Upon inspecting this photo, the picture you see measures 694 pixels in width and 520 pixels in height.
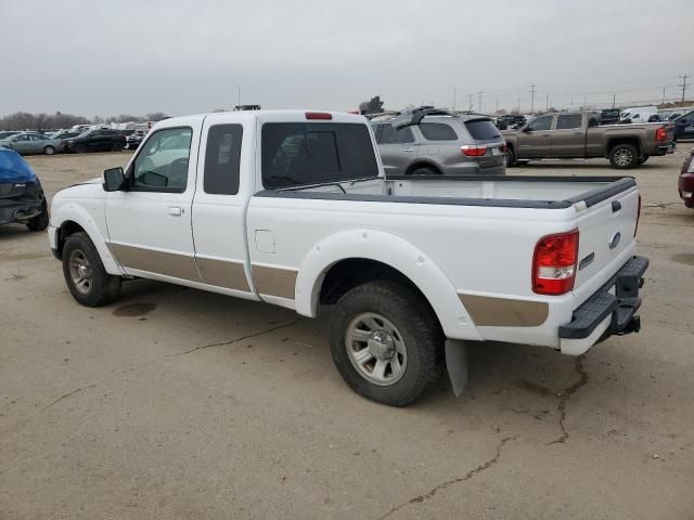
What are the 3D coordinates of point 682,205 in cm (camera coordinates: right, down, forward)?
(633, -103, 1108)

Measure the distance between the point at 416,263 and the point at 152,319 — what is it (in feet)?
10.6

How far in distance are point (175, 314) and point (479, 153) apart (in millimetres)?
6581

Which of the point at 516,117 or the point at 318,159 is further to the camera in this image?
the point at 516,117

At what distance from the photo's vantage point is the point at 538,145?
61.1ft

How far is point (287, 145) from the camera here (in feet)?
14.6

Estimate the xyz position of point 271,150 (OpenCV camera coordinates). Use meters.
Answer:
(-0.55, -0.81, 4.32)

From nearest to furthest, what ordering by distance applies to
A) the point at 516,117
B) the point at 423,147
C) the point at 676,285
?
the point at 676,285 < the point at 423,147 < the point at 516,117

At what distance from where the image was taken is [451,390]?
3977 millimetres

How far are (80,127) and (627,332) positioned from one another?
5187 centimetres

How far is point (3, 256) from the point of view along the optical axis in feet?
28.6

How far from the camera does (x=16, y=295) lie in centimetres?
657

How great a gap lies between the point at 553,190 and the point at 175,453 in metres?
3.29

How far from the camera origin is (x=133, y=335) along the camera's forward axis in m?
5.14

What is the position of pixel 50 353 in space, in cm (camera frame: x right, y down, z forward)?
(-242, 76, 478)

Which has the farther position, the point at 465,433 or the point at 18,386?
the point at 18,386

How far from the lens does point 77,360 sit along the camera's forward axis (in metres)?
4.63

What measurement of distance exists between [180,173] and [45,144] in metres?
35.4

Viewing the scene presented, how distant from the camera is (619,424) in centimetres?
347

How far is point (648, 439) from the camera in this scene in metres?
3.29

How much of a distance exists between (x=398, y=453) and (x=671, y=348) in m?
2.52

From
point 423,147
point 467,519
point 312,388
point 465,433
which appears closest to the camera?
point 467,519

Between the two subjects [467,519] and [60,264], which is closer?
[467,519]
